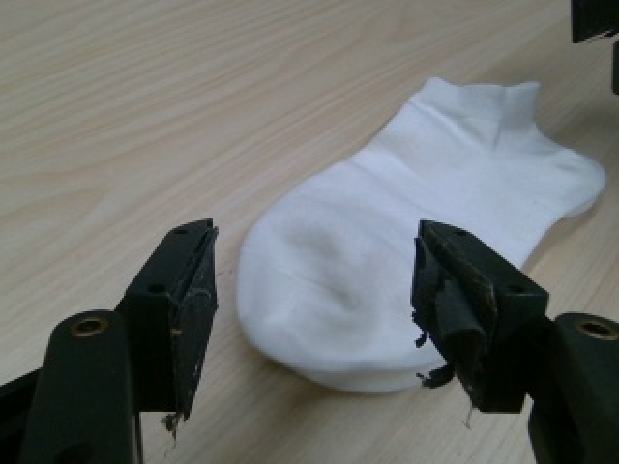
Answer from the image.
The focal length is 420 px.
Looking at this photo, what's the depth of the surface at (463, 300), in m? around 0.077 m
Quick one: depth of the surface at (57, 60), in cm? around 20.0 cm
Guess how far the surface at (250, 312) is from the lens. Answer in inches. around 4.5 in
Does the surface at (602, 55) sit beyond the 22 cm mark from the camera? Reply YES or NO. YES
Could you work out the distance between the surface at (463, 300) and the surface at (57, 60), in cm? around 22.1 cm
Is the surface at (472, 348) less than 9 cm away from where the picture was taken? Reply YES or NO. YES
